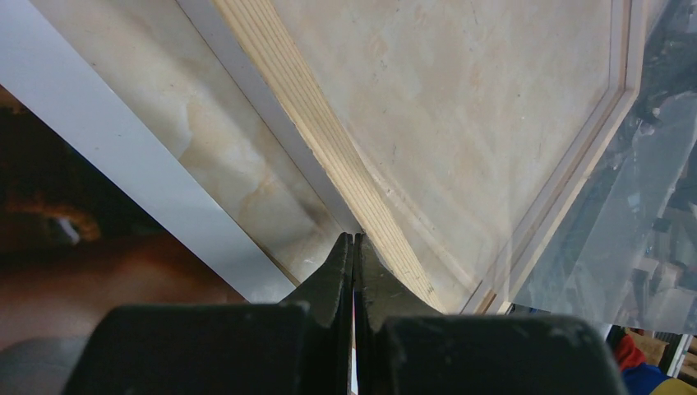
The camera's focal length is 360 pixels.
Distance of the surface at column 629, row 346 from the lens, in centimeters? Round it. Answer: That's 97 centimeters.
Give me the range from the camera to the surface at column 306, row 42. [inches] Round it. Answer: Roughly 5 inches.
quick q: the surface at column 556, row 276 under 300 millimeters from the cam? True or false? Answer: false
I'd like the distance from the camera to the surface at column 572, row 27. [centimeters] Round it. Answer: Looks like 27 centimeters.
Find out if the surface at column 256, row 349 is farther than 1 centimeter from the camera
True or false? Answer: true
